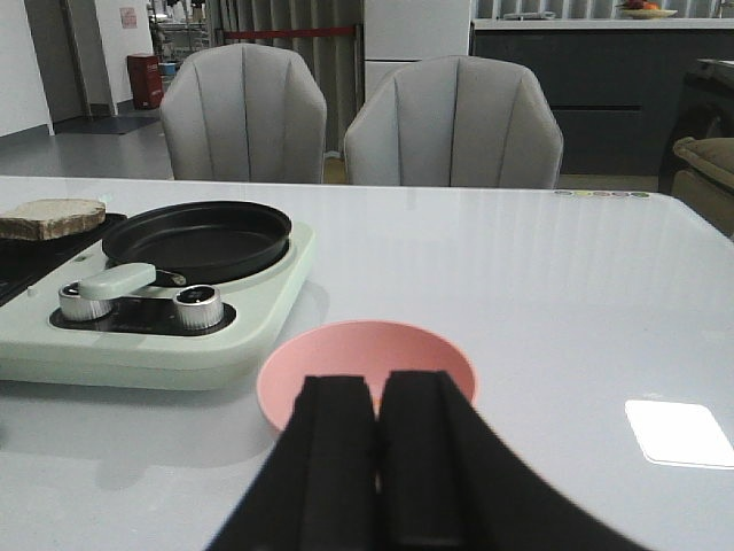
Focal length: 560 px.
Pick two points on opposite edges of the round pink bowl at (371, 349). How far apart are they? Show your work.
Real size ≈ 13.0 cm
Opposite edges: (256, 384), (462, 353)
Apparent size = √((462 − 256)² + (384 − 353)²) = 208 px
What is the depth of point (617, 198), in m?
0.837
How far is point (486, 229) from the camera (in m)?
0.730
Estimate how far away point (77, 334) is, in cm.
38.8
